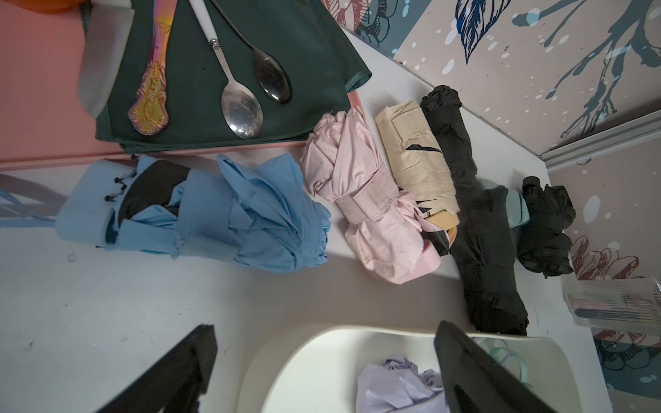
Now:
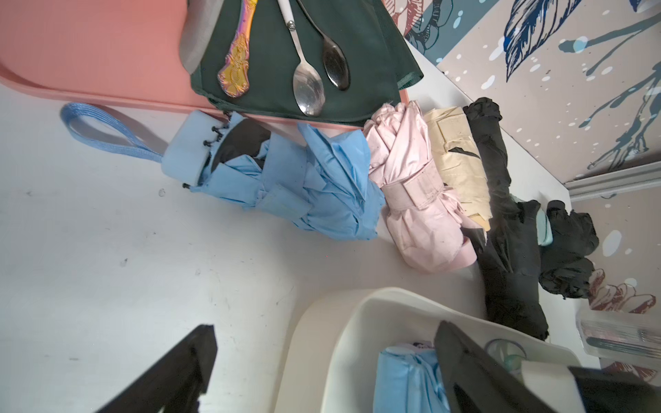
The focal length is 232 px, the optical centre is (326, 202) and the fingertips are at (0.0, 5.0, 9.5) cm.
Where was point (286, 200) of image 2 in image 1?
[207, 246]
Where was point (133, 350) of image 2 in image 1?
out of view
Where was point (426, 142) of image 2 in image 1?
[372, 149]
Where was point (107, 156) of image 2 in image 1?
out of view
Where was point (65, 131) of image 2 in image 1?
out of view
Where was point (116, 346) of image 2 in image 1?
out of view
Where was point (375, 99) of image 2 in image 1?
[321, 106]
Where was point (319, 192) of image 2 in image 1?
[247, 231]
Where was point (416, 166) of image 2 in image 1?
[364, 176]
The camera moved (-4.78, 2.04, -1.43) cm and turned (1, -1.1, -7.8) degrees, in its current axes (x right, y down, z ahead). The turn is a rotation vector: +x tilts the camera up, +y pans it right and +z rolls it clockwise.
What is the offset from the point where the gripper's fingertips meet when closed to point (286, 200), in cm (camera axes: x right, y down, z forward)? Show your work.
In image 1: (207, 246)
Lens distortion: small
Without the rotation = (207, 246) rotated by (-1, 1.1, 7.8) degrees = (207, 234)
Disparity in x = 207 - 286 = -79 px
Pixels from centre = 207 - 326 = -119 px
Depth = (focal length * move right - pixels from centre * move ahead) / disparity = (232 * (-4.78) - (-119) * (-1.43)) / (-79) = (-1108.96 - 170.17) / (-79) = -1279.13 / (-79) = 16.2 cm
Right of the camera = (x - centre x) * depth / focal length = (286 - 326) * 16.2 / 232 = -2.8 cm
Down from the camera = (y - centre y) * depth / focal length = (200 - 202) * 16.2 / 232 = -0.1 cm
Offset = (right, down, depth) - fingertips = (-2.8, -0.1, 16.2) - (0.0, 5.0, 9.5) = (-2.8, -5.1, 6.7) cm
Between the fingers? no
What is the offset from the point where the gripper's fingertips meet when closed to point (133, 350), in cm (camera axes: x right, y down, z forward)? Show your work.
In image 1: out of view, so can't triangulate
Depth: about 14.3 cm
Right of the camera: about -12.0 cm
Down from the camera: about 8.6 cm
Offset = (right, down, depth) - fingertips = (-12.0, 8.6, 14.3) - (0.0, 5.0, 9.5) = (-12.0, 3.6, 4.8) cm
Between the fingers? no
